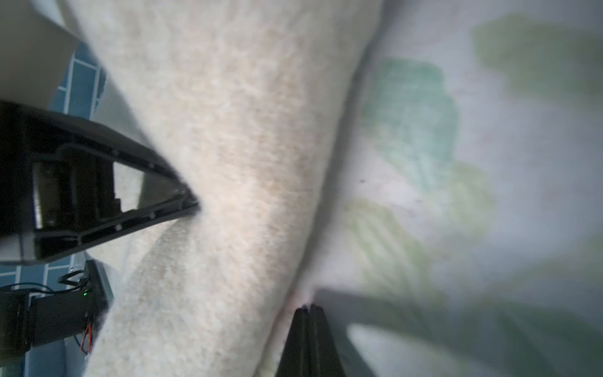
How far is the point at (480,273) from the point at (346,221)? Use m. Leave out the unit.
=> 0.044
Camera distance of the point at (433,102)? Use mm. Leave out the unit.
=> 73
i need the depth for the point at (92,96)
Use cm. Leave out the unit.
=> 48.5
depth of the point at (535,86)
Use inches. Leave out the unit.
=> 2.3
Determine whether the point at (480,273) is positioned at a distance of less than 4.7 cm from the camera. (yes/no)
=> No
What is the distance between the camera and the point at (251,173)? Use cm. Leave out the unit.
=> 7.0
